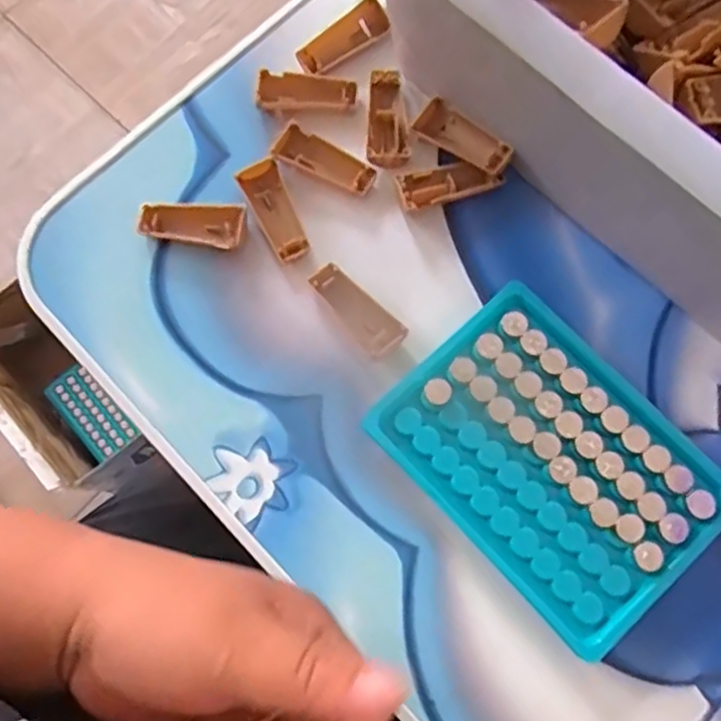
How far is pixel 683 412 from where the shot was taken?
1.016 feet

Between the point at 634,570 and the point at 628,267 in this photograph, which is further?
the point at 628,267

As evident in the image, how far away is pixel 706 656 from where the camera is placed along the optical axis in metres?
0.28

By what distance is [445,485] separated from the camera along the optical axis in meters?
0.30

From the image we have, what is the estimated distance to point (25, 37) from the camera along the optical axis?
0.96 metres

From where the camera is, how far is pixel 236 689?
0.21 meters

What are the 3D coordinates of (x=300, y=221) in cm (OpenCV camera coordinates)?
(-2.8, -6.4, 32.9)

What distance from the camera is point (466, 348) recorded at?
0.31 metres

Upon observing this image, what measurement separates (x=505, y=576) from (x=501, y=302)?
0.12m

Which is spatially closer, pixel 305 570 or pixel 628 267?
pixel 305 570

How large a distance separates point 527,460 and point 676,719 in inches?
4.60

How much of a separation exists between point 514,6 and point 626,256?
0.14 m

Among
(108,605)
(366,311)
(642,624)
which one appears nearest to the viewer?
(108,605)

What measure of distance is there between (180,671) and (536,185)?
253mm

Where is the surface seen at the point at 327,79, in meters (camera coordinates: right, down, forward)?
(-0.016, -0.138, 0.348)

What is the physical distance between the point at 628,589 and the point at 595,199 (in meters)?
0.17

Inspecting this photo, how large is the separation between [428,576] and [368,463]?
5.4cm

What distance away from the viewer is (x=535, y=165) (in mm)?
331

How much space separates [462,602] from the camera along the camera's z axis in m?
0.29

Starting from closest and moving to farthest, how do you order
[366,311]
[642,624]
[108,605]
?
1. [108,605]
2. [642,624]
3. [366,311]

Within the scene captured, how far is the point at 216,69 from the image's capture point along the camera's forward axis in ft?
1.19

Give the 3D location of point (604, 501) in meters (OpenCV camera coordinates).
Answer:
(0.099, 0.057, 0.288)
